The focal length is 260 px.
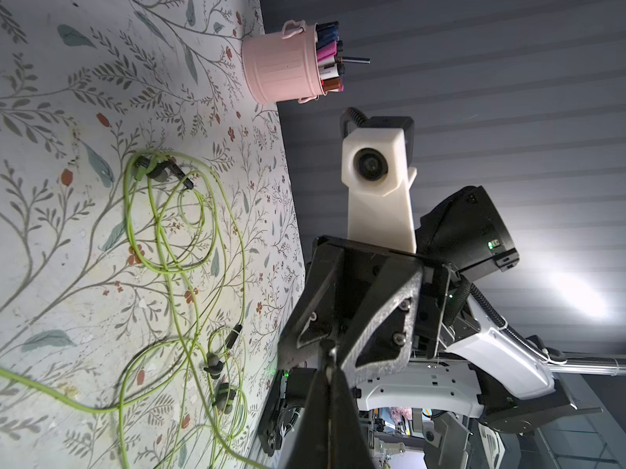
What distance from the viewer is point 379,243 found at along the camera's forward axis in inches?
6.96

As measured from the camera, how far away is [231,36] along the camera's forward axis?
15.00 inches

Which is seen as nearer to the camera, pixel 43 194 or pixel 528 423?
pixel 43 194

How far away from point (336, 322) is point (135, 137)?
21.4 centimetres

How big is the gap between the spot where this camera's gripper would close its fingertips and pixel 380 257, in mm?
80

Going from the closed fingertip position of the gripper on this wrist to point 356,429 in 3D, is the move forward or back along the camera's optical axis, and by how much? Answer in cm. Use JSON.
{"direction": "back", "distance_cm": 2.8}

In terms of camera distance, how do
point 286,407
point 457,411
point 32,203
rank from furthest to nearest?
point 286,407
point 457,411
point 32,203

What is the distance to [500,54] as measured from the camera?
48.0 cm

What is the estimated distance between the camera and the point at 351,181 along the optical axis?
0.491 feet

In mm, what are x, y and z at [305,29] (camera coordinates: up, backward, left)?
(279, -384, 10)

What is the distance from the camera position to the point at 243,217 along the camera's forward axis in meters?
0.393

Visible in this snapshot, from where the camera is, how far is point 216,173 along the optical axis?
333 mm

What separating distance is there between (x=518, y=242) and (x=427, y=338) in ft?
2.029

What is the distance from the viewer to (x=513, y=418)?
0.338 metres

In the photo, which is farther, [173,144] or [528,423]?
[528,423]

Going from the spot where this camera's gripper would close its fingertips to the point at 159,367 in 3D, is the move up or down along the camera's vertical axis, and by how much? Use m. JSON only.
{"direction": "down", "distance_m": 0.060}

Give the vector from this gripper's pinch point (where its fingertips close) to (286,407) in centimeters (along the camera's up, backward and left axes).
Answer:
(-23.0, -36.6, 4.9)

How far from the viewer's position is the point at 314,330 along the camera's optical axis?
15.6 cm

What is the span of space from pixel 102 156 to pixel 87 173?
0.017m

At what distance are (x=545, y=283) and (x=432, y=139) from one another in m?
0.459

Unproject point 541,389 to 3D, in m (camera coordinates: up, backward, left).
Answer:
(-0.181, -0.313, -0.286)

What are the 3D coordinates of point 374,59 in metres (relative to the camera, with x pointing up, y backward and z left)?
(0.330, -0.524, -0.124)

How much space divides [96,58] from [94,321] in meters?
0.175

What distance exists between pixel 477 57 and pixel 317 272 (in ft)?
1.870

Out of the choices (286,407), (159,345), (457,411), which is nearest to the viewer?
(159,345)

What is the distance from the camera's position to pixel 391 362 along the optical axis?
142mm

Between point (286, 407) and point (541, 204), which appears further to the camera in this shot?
point (541, 204)
